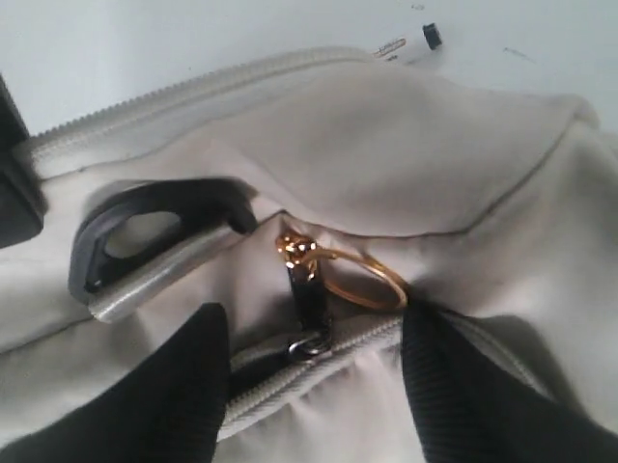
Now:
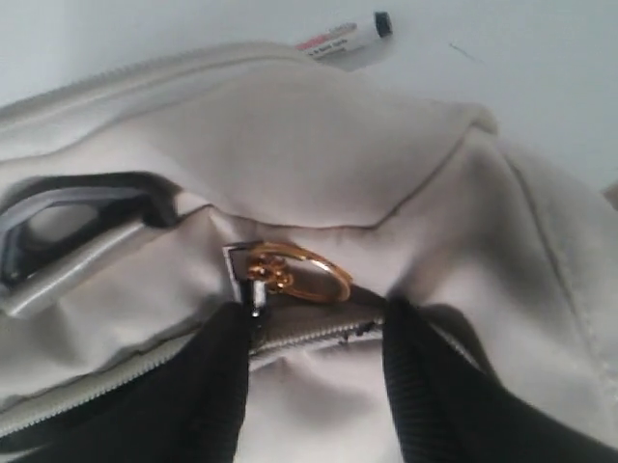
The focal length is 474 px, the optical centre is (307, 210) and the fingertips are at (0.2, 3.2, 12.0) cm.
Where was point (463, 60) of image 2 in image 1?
[521, 61]
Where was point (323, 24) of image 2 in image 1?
[372, 43]
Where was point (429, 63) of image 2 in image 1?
[484, 68]
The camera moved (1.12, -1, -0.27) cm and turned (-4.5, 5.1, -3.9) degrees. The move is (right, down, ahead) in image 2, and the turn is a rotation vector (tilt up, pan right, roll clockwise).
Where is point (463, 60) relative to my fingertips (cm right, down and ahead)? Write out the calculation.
Same point in image 1: (521, 61)
Lens distortion: small, but the point shifts too little to triangulate reliably
Depth ≈ 25.4 cm
Right of the camera = (x − centre x) × depth ÷ focal length = (463 − 307) × 25.4 ÷ 474 = 8.4 cm
Down from the camera = (y − centre y) × depth ÷ focal length = (60 − 210) × 25.4 ÷ 474 = -8.0 cm
From the fingertips = (right, down, depth) − fingertips = (8.4, -8.0, 25.4) − (0.2, 3.2, 12.0) = (8.2, -11.2, 13.4) cm
Between the fingers? no
